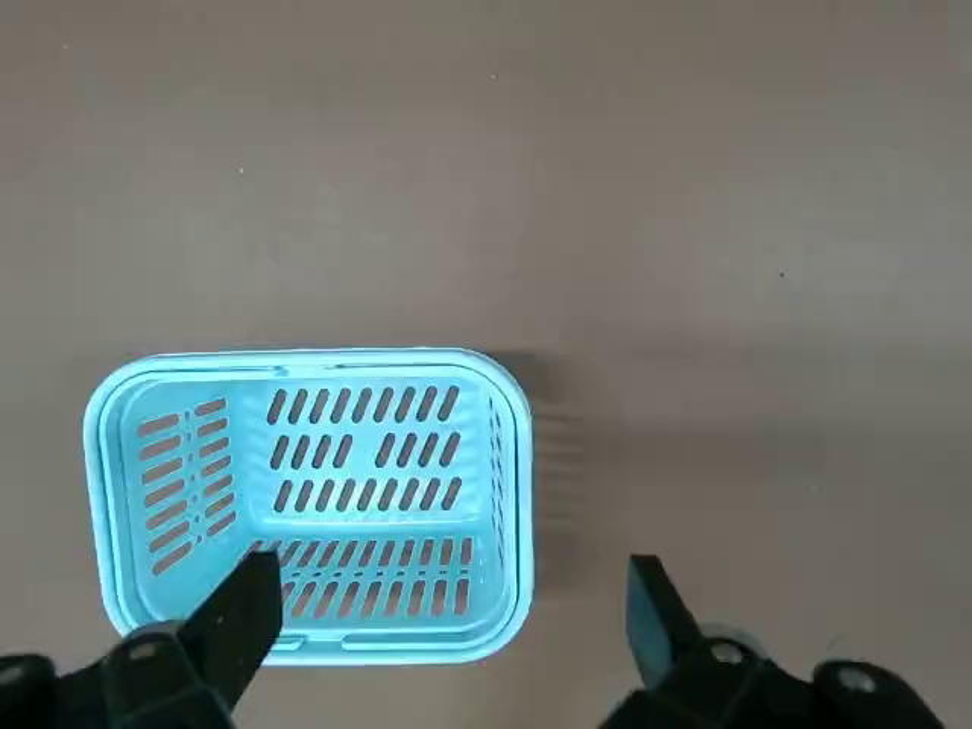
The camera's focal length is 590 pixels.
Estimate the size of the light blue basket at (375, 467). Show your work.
True span ≈ 32.3 cm
Edge pixels: (91, 510), (530, 505)
Span in the image = √((530 - 91)² + (510 - 505)²) = 439 px
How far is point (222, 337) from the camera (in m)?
0.592
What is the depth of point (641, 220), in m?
0.568
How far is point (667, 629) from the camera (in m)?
0.106
